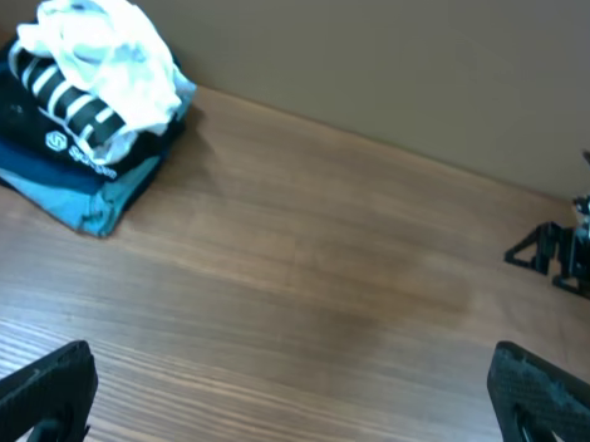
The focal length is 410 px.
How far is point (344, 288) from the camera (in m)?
0.613
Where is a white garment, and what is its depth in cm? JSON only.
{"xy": [92, 32], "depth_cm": 47.8}
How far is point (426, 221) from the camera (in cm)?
73.5
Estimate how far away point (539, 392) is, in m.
0.077
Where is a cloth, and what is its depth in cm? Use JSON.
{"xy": [0, 109], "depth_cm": 49.8}
